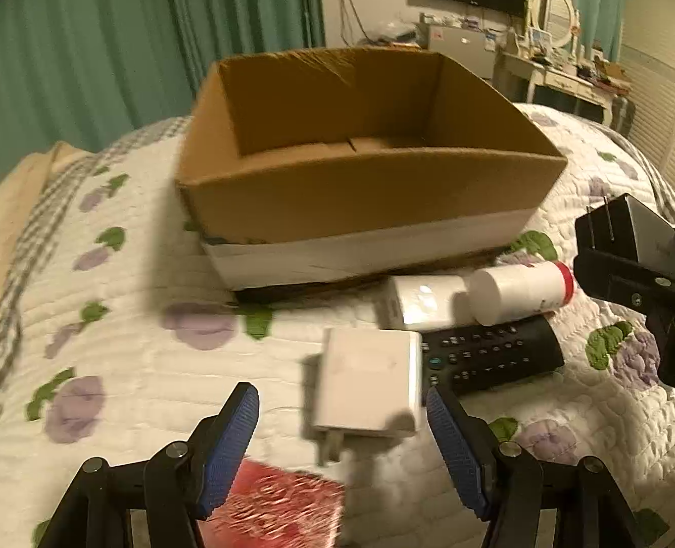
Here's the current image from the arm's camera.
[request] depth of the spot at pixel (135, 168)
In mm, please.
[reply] 303
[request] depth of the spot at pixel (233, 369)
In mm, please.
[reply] 145
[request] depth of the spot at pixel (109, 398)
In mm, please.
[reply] 117
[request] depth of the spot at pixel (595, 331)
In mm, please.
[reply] 157
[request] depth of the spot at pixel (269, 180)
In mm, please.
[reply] 118
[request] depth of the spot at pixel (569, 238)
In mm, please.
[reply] 209
